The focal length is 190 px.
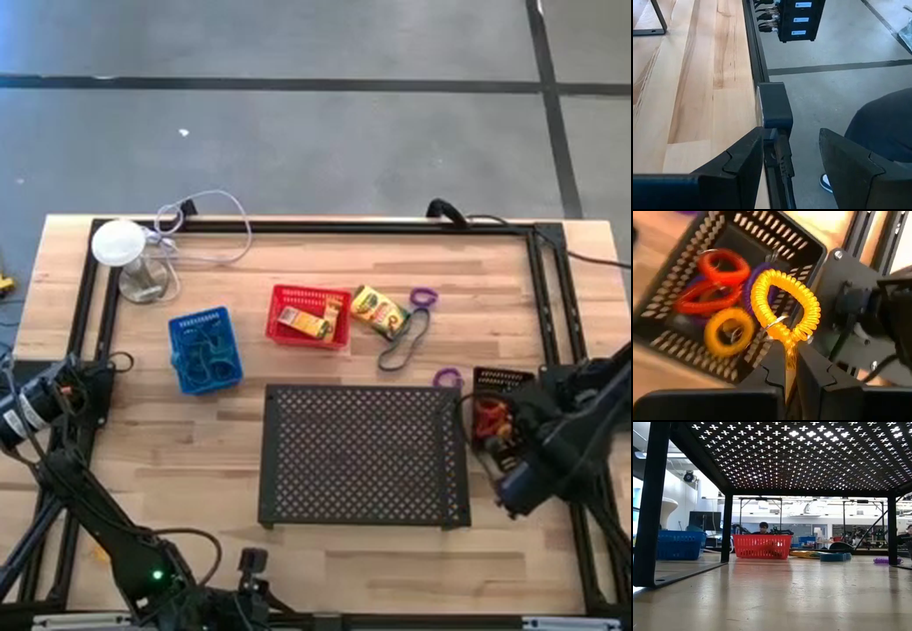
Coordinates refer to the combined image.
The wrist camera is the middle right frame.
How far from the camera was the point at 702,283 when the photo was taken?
0.17 metres

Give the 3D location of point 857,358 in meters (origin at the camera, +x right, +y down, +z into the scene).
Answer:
(0.108, 0.055, 0.237)

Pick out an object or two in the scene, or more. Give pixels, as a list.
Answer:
- black mesh basket (686, 350)

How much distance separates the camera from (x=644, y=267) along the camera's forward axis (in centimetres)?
18.2

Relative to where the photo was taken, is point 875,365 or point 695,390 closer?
point 695,390

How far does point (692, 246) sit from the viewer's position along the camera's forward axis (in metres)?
0.16

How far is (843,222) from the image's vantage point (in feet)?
0.84

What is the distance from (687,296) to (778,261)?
0.360ft

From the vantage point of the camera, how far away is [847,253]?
0.768 ft

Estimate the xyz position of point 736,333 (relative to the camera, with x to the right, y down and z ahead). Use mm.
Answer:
(-39, 19, 204)

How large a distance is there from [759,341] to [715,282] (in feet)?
0.25

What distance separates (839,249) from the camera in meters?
0.23

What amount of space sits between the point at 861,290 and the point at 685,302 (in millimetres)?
171

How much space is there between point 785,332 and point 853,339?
0.449 ft

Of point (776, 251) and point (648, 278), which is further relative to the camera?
point (776, 251)

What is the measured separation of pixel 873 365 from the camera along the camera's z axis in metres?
0.25

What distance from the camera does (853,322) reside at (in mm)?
182

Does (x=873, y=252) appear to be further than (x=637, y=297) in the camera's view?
Yes
